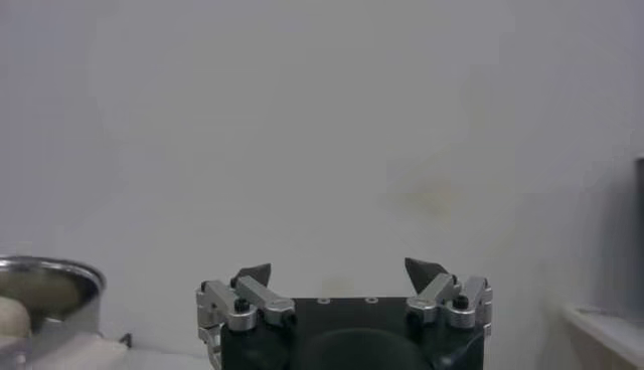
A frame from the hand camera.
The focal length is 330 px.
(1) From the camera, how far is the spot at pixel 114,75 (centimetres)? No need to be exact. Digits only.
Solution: 58
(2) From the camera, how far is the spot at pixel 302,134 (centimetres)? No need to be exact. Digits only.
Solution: 56
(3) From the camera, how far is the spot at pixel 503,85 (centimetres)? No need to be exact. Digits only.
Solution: 54
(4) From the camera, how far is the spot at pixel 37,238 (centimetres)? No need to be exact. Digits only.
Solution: 61
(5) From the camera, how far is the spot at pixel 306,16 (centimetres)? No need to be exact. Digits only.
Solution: 55
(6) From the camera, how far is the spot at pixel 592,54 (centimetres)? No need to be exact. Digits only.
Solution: 53
